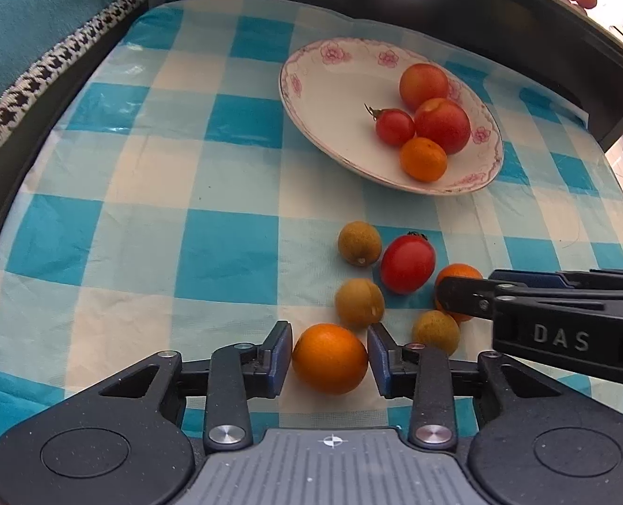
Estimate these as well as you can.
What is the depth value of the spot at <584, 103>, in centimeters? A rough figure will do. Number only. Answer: 34
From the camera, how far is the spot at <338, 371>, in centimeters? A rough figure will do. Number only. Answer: 14
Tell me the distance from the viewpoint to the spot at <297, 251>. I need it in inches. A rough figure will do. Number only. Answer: 8
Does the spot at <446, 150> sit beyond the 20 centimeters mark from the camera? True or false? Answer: true
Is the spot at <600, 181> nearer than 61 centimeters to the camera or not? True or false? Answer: true
